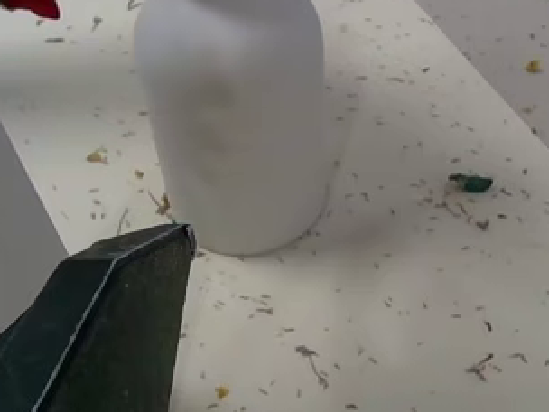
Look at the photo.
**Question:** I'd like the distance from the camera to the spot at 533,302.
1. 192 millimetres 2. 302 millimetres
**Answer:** 2

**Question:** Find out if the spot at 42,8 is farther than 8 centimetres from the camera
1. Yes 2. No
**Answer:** 1

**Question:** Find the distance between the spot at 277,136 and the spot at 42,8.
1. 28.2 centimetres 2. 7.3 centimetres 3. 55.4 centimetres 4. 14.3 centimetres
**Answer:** 4

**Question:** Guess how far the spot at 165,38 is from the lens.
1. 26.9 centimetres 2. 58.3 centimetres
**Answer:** 1

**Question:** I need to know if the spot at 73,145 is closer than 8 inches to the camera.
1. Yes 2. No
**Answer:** 2

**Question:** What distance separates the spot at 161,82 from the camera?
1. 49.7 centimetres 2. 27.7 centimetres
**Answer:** 2

